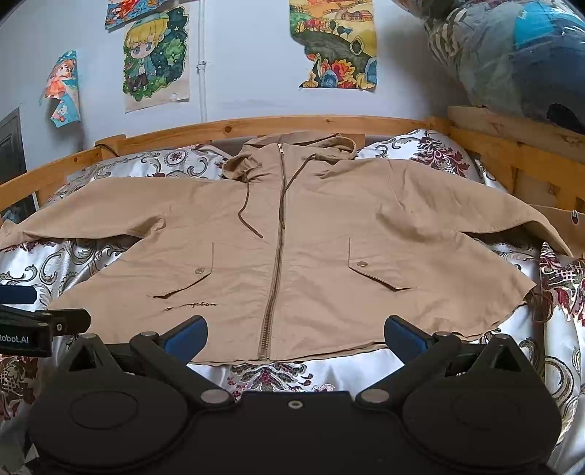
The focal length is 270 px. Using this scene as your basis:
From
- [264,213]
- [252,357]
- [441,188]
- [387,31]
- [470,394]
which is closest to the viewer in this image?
[470,394]

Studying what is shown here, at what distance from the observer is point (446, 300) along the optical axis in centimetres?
27.4

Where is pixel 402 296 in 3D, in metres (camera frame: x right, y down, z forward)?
(0.120, 0.053, 0.298)

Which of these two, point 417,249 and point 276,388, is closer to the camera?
point 276,388

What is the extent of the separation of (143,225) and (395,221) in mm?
458

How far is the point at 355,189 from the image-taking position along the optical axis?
0.55m

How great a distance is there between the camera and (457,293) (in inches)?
10.93

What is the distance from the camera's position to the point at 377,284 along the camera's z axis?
32.7 cm

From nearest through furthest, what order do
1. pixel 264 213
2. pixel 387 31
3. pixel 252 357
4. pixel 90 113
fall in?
pixel 252 357
pixel 264 213
pixel 387 31
pixel 90 113

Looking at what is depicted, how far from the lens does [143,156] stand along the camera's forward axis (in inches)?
24.15

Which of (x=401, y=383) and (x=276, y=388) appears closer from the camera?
(x=401, y=383)

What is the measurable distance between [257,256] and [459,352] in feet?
1.18

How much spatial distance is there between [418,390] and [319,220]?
43.9 cm

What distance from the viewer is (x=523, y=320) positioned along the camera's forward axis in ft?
0.70

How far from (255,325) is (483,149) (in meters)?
0.63

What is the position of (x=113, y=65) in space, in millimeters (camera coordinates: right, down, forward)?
(-631, -634, 616)

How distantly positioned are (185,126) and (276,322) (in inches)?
26.75

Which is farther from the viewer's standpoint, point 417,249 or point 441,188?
point 441,188

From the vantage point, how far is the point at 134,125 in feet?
2.39

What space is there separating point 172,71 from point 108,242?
595 mm

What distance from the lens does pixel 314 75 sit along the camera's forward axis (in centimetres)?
68.9

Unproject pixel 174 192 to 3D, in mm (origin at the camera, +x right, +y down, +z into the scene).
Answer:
(-281, -134, 572)

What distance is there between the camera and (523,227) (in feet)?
1.06
